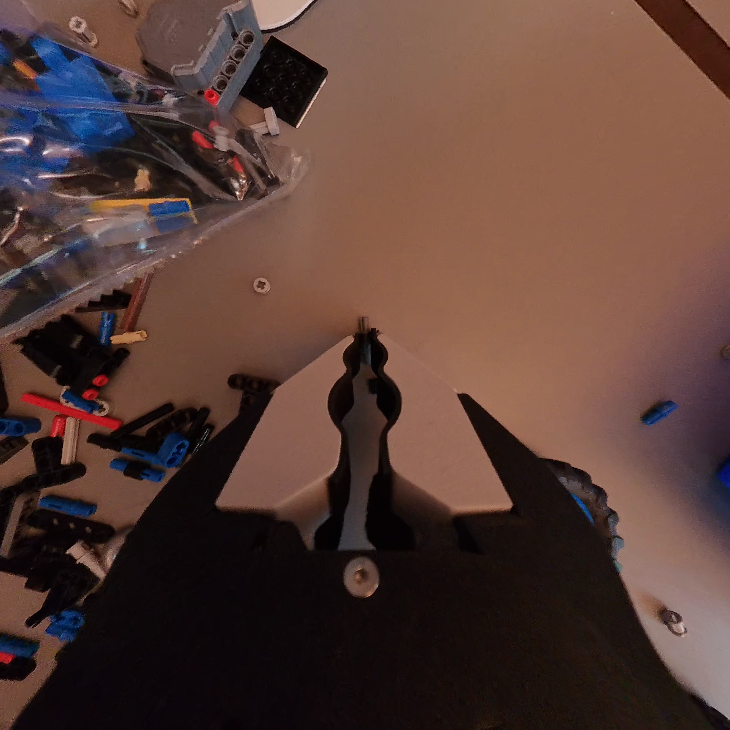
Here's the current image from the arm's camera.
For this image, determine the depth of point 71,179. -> 11.6 cm
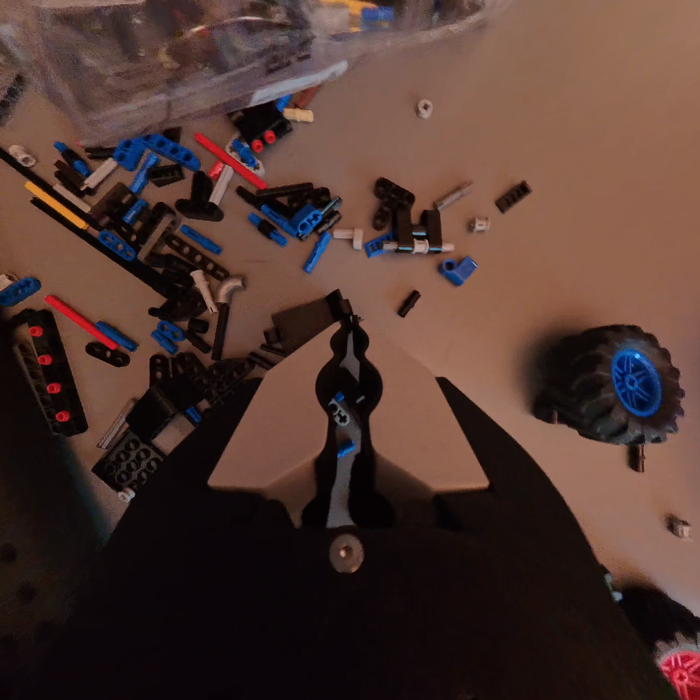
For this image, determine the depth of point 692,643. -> 13.8 cm
